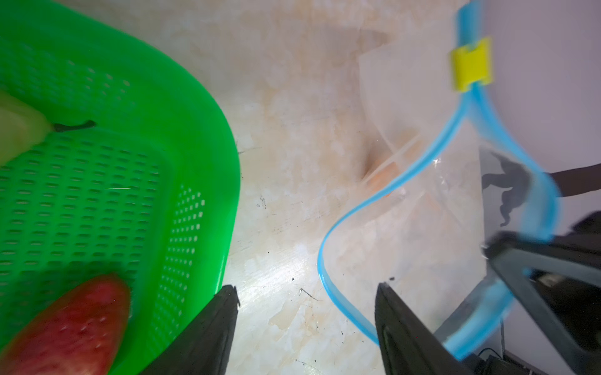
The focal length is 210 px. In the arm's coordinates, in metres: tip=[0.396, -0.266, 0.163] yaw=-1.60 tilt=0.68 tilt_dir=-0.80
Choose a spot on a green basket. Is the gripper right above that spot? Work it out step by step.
Green basket: pixel (120, 198)
Going straight down, the gripper lands at: (232, 230)
Error right in the image ~ -0.092 m
Error up in the image ~ 0.036 m
Image right, in the arm's axes = (cos(yaw), sin(yaw)) = (cos(-1.60), sin(-1.60)) = (-0.029, -1.000)
Image up, in the arm's axes = (-sin(yaw), cos(yaw)) = (1.000, -0.029)
Move = error right * image right + error up * image up = -0.092 * (-0.029, -1.000) + 0.036 * (1.000, -0.029) = (0.039, 0.091) m
Goal = tip + move = (0.396, -0.266) + (0.039, 0.091) = (0.435, -0.175) m
Length of the move = sqrt(0.039**2 + 0.091**2) = 0.099 m
Lined up (within 0.02 m)? 0.099 >= 0.02, so no
